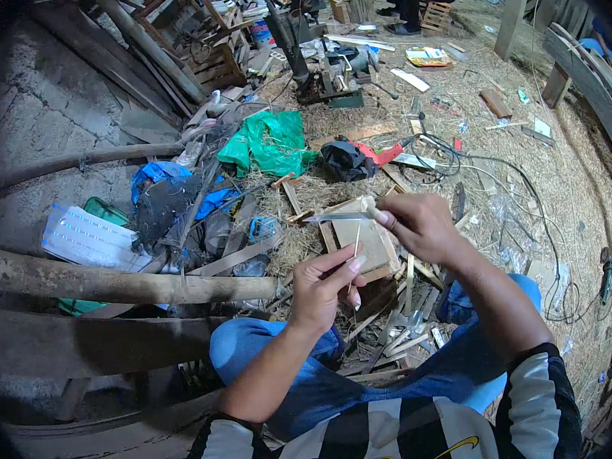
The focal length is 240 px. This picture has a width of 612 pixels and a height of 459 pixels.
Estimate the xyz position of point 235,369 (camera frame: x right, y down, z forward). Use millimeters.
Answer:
(-133, 261, 370)

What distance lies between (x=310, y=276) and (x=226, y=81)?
150.0 cm

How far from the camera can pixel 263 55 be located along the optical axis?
51.99 inches

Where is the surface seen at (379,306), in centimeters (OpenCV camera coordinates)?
(26.4, 27.6, 79.3)

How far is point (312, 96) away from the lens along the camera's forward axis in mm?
969

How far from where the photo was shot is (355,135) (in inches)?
37.04

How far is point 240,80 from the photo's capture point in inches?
48.83

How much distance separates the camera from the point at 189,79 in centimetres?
117.9

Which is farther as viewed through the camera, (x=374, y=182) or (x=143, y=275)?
(x=374, y=182)

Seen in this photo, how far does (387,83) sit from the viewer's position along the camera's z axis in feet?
3.36

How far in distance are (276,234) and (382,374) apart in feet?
2.02

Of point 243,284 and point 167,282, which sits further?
point 243,284

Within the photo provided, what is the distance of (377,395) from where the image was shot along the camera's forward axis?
43.4 centimetres

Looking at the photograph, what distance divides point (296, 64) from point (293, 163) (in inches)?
16.96

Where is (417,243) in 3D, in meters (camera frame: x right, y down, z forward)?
(0.141, 0.017, 0.274)

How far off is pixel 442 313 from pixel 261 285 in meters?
0.67

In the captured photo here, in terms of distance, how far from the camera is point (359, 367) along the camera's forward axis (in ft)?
2.36

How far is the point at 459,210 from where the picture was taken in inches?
30.84

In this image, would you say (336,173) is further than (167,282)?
Yes

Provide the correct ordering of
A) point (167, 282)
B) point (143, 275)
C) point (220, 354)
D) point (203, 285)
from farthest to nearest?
point (203, 285) > point (167, 282) > point (143, 275) > point (220, 354)

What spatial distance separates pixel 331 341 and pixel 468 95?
136.9 centimetres

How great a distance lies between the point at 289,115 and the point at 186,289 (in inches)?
30.68

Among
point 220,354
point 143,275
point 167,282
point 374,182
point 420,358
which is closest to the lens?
point 220,354
